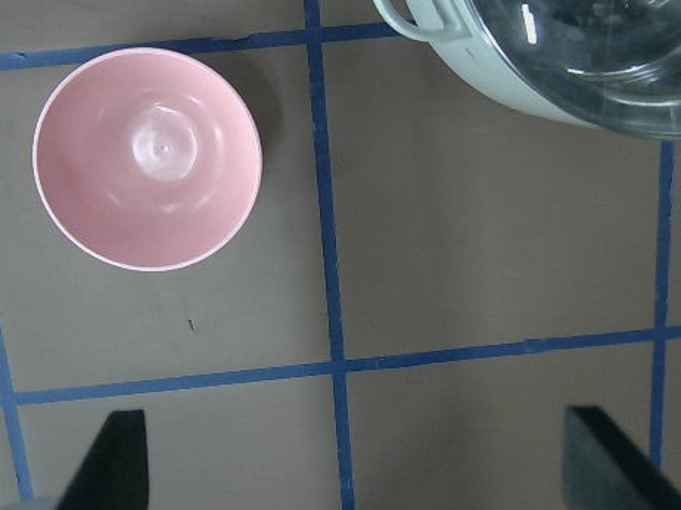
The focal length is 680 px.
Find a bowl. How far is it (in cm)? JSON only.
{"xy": [148, 143], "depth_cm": 44.7}
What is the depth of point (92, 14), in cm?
43.6
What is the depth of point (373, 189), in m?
0.469
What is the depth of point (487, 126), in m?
0.463
